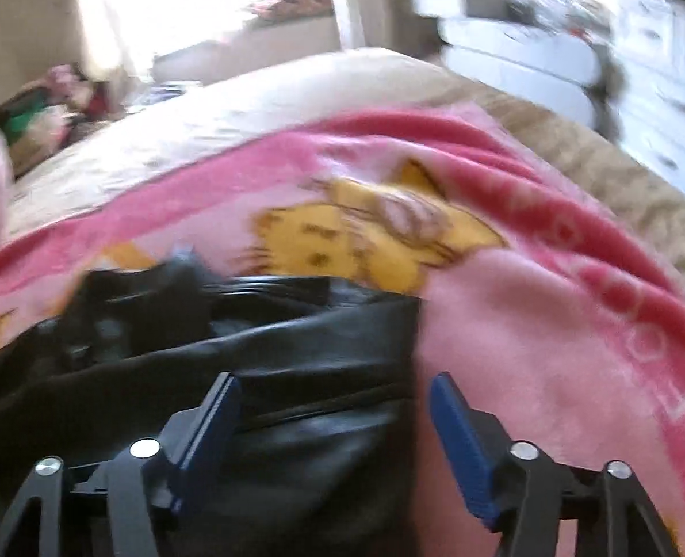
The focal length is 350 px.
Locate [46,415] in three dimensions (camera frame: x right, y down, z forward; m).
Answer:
(-0.211, 0.095, 0.172)

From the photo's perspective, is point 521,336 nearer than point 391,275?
Yes

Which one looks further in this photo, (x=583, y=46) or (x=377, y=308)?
(x=583, y=46)

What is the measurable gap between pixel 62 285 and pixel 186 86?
2.180 m

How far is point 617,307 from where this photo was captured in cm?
19.5

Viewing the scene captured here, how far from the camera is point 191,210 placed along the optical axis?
40.7 centimetres

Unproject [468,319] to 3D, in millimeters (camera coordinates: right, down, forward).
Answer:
(82, 26, 218)

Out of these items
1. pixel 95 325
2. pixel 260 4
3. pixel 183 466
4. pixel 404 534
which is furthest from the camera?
pixel 260 4

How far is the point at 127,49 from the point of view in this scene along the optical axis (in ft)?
5.482

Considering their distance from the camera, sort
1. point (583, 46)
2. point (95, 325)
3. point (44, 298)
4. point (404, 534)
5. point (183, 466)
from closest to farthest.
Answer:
point (183, 466) < point (404, 534) < point (95, 325) < point (44, 298) < point (583, 46)

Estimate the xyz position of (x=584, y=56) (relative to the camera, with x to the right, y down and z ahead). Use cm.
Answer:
(84.5, -78.3, 83.3)

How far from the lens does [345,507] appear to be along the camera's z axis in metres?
0.128

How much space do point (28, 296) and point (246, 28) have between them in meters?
2.460

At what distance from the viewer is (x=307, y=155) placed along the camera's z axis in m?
0.448

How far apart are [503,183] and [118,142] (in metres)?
1.137

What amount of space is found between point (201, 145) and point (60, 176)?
71.1cm

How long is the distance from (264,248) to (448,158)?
0.204 m

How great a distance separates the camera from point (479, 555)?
11.8 centimetres

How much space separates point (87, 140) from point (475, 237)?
5.566 ft

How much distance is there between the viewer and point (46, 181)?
0.907 m

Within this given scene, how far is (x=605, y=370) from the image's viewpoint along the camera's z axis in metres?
0.169

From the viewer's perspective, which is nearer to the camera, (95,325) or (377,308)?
(377,308)

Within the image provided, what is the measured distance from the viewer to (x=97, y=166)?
0.782 meters
